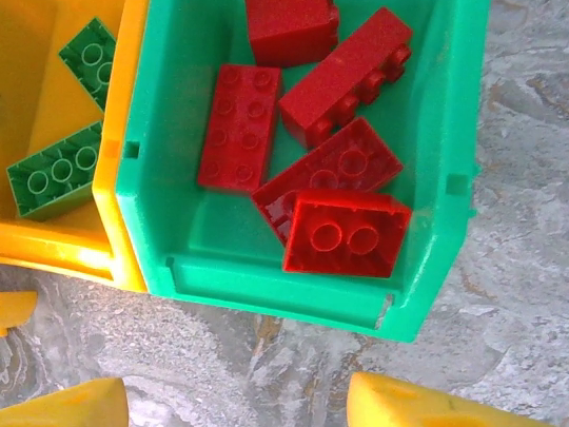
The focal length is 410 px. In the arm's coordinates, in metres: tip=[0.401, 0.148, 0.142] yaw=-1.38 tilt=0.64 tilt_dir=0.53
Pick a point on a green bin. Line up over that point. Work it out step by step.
Green bin: at (263, 292)
Spot straight below the gripper: (295, 343)
Offset right in the picture ≈ -0.007 m
Offset up in the picture ≈ 0.026 m
Picture right, in the arm's axes = (cos(yaw), sin(yaw)) = (cos(-1.38), sin(-1.38)) = (0.190, -0.982)
Picture up, in the arm's axes = (-sin(yaw), cos(yaw)) = (0.982, 0.190)
Move = offset right * picture right + offset up * picture up = -0.007 * (0.190, -0.982) + 0.026 * (0.982, 0.190) = (0.024, 0.012) m
Goal = tip + move = (0.401, 0.148) + (0.024, 0.012) = (0.425, 0.160) m
Length of the move = sqrt(0.024^2 + 0.012^2) = 0.027 m
Already lined up (within 0.02 m)? 0.027 >= 0.02, so no
